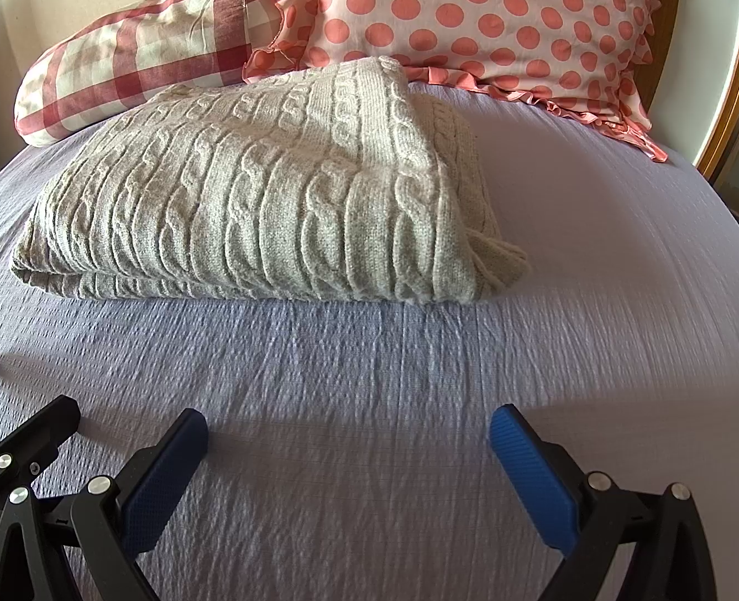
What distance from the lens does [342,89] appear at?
0.524 feet

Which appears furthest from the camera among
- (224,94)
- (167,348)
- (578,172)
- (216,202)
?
(578,172)

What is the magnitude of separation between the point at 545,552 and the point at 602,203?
243 millimetres

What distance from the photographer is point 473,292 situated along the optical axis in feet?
0.38

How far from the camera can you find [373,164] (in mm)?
123

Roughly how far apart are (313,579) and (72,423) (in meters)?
0.12

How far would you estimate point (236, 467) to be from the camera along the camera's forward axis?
0.10 m

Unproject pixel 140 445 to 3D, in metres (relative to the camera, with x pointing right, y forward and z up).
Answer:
(-0.091, 0.104, -0.057)

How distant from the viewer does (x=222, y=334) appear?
136 mm

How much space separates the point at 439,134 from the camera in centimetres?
15.2

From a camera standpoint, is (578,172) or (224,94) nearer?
(224,94)

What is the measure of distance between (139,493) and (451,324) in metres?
0.13

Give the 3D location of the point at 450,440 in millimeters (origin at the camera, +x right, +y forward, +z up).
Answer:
(30, 115, -50)

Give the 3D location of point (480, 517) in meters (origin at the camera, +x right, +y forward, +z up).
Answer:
(0.040, 0.098, -0.075)

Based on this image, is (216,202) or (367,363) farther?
(367,363)

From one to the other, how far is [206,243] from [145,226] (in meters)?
0.03

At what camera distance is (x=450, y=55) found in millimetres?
298

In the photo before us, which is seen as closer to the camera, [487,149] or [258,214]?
[258,214]

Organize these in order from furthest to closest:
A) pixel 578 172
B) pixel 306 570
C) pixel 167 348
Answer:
pixel 578 172 → pixel 167 348 → pixel 306 570

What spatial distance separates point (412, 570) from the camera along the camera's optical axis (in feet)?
0.28

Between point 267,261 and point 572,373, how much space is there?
5.22 inches

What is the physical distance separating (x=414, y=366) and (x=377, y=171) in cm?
7.5

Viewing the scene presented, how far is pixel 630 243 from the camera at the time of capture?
0.19 m
